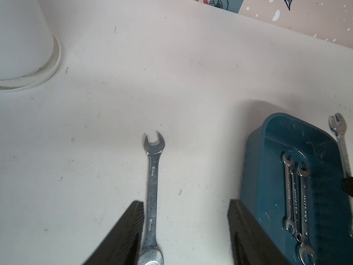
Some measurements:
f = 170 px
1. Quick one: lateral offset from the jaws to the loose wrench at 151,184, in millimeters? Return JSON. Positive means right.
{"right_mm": -53}
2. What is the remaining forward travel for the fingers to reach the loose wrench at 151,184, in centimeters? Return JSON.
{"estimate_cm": 11.1}
